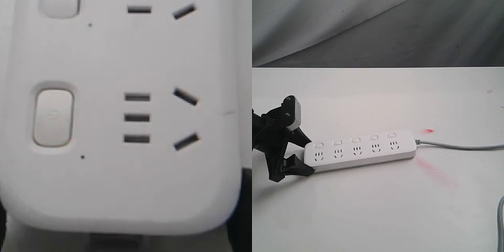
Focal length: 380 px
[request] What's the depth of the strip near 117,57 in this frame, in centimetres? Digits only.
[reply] 10.4
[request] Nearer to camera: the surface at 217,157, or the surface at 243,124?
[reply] surface at 217,157
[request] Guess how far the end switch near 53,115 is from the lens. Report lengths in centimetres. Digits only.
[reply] 10.1
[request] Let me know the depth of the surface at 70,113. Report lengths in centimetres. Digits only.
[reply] 10.1
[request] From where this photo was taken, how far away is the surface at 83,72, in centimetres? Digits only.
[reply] 10.3
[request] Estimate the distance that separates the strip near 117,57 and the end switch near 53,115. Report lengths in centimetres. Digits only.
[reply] 2.3
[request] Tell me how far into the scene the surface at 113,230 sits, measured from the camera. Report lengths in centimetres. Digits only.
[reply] 9.6
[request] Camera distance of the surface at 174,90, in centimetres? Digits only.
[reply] 10.3
